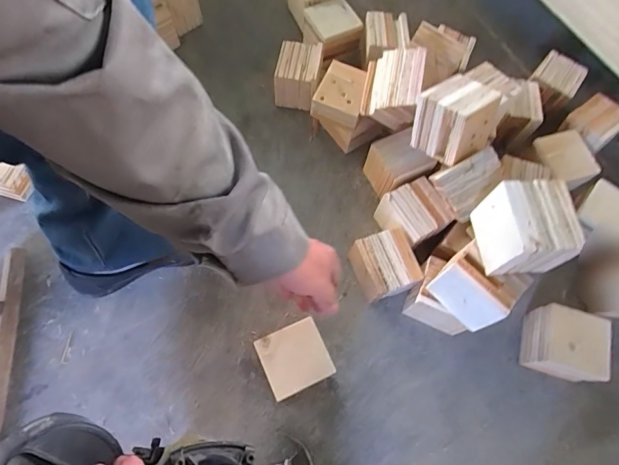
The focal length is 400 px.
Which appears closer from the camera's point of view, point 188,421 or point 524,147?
point 188,421

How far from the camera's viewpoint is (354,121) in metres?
0.692

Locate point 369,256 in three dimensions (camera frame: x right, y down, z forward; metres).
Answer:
(0.095, 0.037, 0.628)

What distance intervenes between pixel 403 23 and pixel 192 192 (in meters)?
0.736

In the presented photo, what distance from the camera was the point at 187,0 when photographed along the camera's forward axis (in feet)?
2.746

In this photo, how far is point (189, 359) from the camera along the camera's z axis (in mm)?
630

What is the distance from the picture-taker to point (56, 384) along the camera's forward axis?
0.599 m

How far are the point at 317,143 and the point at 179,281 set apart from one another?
38.0cm

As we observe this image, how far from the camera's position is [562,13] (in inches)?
37.29

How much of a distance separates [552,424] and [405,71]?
60.8 cm

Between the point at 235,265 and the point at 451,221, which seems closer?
the point at 235,265

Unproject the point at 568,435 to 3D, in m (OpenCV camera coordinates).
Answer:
(0.409, 0.319, 0.628)

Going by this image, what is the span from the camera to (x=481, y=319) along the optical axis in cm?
54.9

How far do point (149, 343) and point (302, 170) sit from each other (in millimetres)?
402

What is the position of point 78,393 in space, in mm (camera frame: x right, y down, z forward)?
(-348, 242, 599)

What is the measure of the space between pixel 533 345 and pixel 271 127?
609mm

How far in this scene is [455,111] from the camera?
1.878ft

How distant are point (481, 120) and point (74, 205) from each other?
568mm

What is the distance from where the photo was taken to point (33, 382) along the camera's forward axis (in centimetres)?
59.6

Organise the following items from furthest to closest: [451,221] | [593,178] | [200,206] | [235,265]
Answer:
1. [593,178]
2. [451,221]
3. [235,265]
4. [200,206]

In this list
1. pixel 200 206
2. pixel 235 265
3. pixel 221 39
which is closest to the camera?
pixel 200 206

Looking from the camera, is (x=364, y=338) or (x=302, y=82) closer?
(x=364, y=338)

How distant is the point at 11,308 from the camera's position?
613 millimetres
